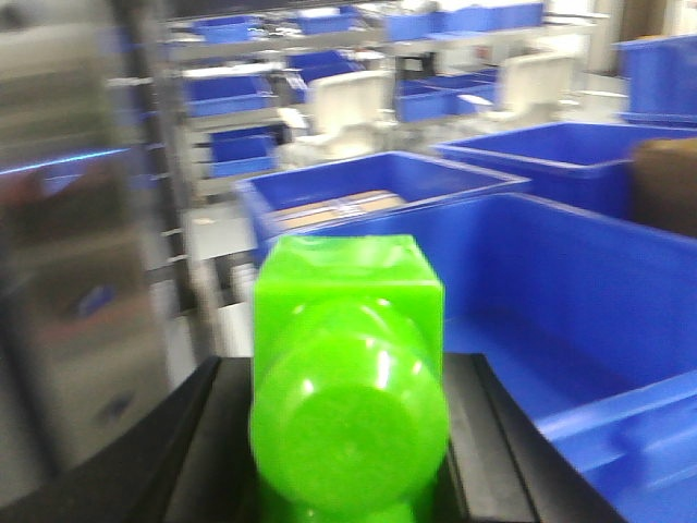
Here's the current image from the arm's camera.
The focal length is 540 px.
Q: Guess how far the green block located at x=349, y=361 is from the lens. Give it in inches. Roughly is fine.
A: 3 inches.
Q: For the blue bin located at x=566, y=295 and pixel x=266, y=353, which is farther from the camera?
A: The blue bin located at x=566, y=295.
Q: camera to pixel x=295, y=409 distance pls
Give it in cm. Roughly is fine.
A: 8 centimeters.
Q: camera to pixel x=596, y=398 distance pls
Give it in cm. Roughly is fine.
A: 56 centimeters.
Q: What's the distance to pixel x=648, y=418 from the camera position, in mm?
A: 308 millimeters.
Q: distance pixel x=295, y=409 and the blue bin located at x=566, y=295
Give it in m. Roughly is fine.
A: 0.61 meters.
